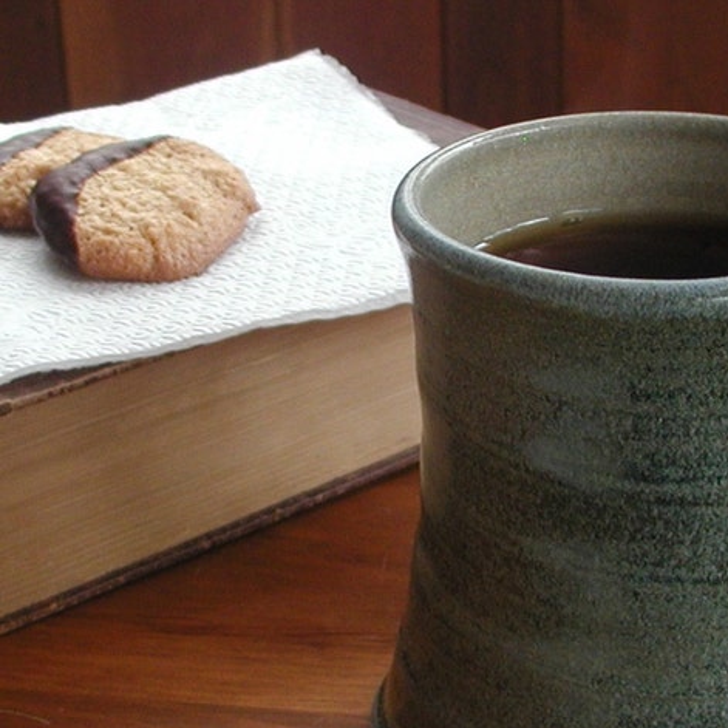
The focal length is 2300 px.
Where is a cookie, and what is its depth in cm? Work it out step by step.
Pixel: (142, 209)
Opposite edges: (33, 217), (255, 201)
Span in pixels = √((255 - 33)² + (217 - 201)²) = 223 px
Actual span ≈ 5.3 cm
Depth = focal length · actual span / span in pixels = 2300 · 5.3 / 223 = 54.7 cm
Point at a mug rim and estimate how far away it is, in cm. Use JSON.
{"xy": [662, 291], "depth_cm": 36.5}
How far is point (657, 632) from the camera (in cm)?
39.7
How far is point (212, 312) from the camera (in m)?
0.515
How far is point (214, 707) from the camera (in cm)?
47.4
